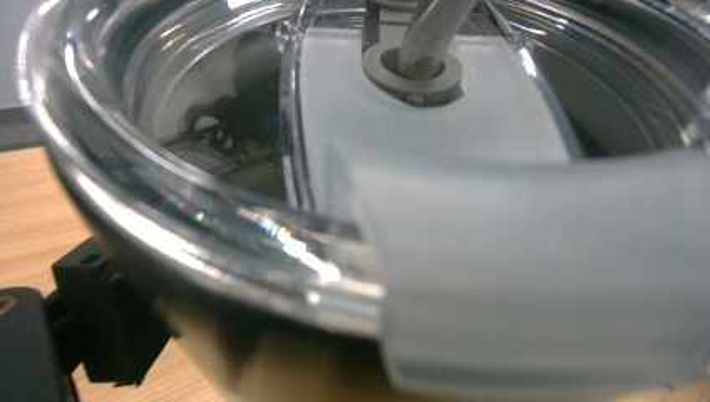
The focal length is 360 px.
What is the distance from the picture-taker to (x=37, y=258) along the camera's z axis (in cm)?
29.2

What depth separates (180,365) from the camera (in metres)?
0.242

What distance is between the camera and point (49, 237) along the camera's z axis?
309 millimetres

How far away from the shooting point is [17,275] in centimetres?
28.0

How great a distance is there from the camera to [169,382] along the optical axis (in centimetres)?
23.4

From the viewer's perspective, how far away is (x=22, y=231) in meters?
0.310
